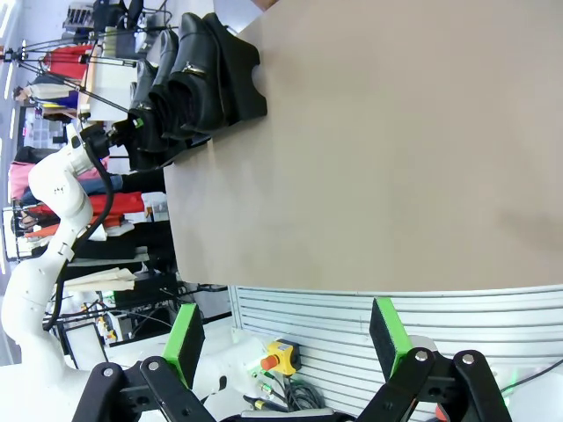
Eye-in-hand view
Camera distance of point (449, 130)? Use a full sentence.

The estimated depth of point (449, 130) from the camera is 37.5 centimeters.

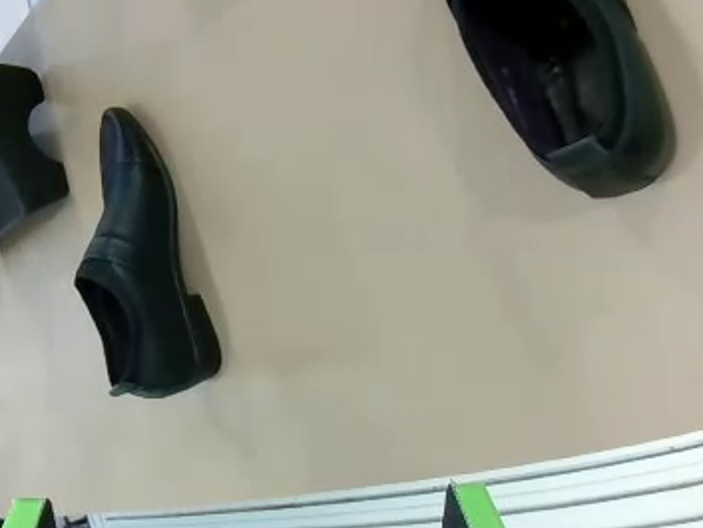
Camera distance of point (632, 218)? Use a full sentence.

The estimated depth of point (632, 218) from the camera is 39.8 centimeters.

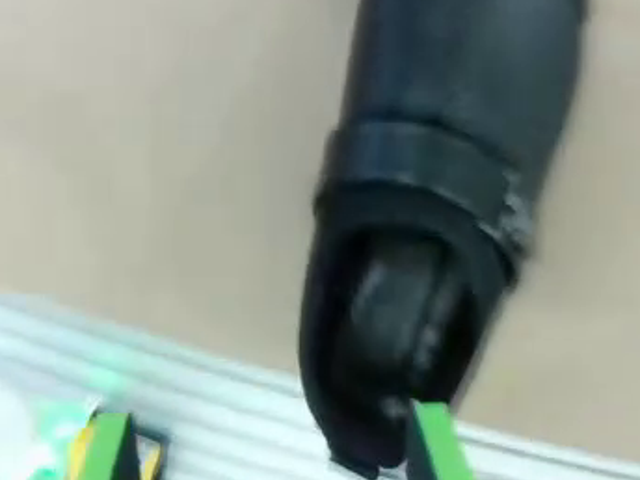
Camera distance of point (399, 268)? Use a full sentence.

The estimated depth of point (399, 268) from the camera is 21.6 centimeters.

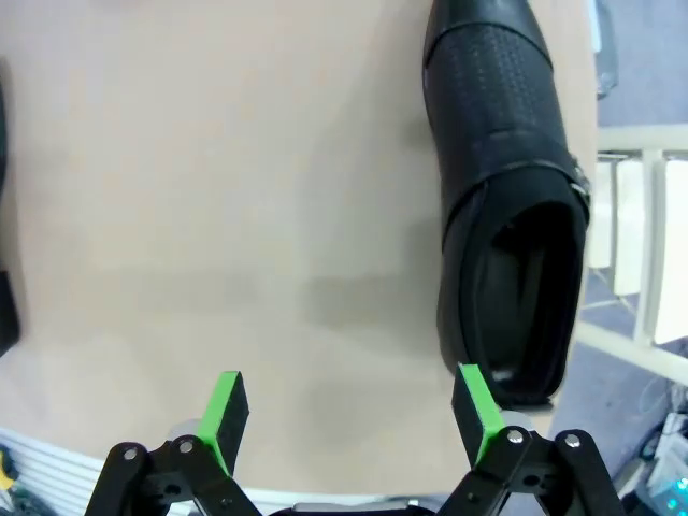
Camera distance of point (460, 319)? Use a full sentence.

The estimated depth of point (460, 319) from the camera is 17.9 centimeters.

